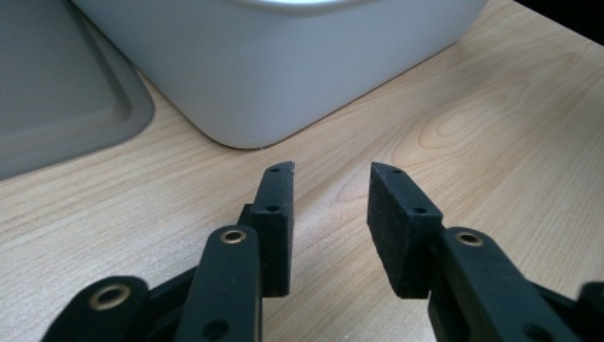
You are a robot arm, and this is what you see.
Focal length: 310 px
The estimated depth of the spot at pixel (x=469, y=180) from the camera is one hundred eighty-one millimetres.
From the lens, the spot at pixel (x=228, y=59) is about one hundred seventeen millimetres away.
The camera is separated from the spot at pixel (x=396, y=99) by two hundred nineteen millimetres.
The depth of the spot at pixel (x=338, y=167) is one hundred sixty-five millimetres.
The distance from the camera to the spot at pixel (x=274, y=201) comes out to seventy-eight millimetres.
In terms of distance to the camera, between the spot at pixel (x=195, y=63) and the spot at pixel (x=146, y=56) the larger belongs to the spot at pixel (x=146, y=56).
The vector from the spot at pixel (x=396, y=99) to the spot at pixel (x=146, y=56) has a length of one hundred sixty millimetres.
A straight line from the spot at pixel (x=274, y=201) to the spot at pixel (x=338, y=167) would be ninety-two millimetres long.
